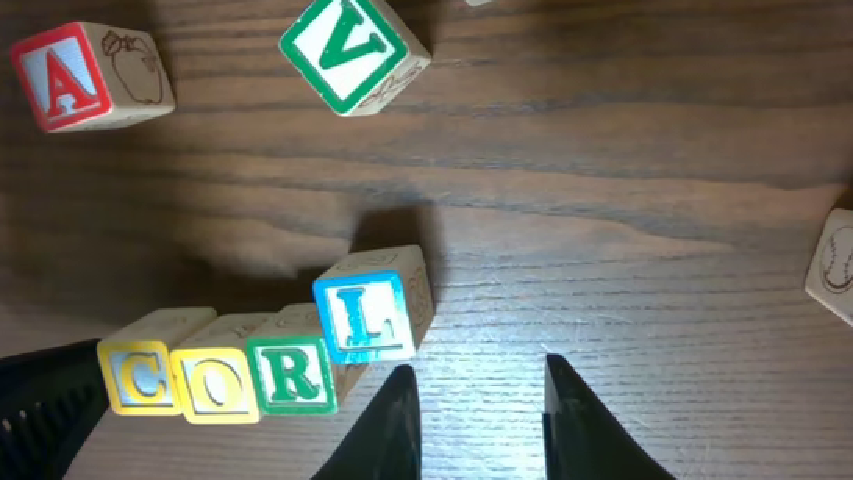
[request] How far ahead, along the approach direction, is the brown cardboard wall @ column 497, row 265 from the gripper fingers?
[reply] not in this picture
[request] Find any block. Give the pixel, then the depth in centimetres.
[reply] column 66, row 78, 16.1 cm
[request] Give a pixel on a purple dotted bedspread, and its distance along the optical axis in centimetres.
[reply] purple dotted bedspread not found
